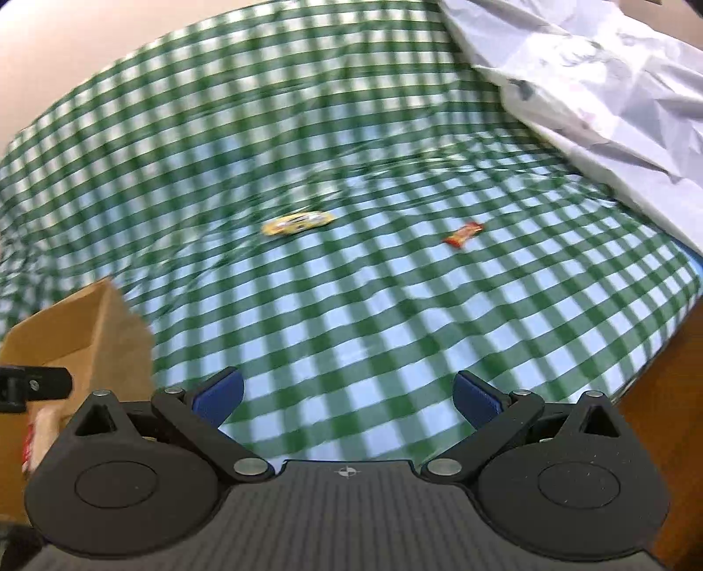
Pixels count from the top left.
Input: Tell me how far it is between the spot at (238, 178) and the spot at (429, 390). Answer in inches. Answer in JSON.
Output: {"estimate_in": 20.6}
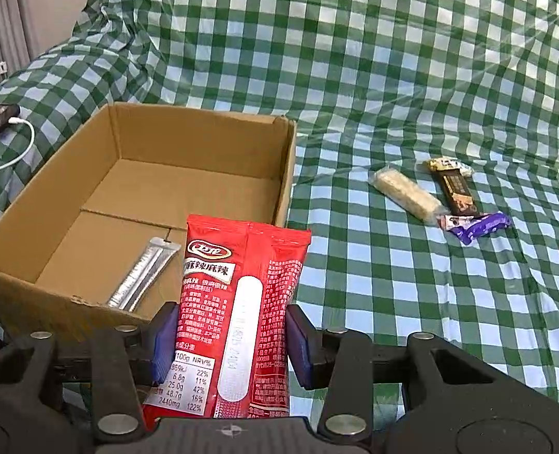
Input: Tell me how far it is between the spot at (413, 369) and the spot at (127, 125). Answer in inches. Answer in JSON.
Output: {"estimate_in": 21.3}
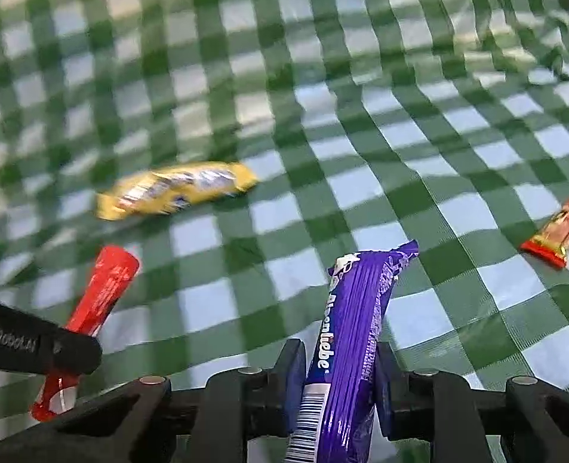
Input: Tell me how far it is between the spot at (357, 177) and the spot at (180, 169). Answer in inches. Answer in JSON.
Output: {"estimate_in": 5.1}
